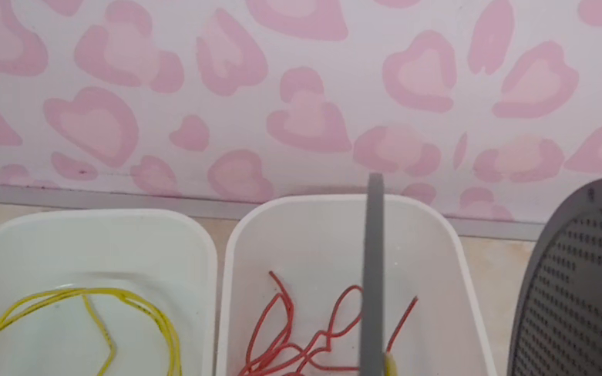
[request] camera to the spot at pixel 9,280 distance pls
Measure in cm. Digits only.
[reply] 37.6
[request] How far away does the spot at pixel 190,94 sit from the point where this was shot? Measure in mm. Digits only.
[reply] 431
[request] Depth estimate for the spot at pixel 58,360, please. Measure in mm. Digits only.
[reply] 371
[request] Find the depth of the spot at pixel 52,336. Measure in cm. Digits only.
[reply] 38.3
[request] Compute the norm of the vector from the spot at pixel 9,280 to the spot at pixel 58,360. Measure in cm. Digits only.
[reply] 6.0
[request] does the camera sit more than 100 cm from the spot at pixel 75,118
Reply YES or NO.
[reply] NO
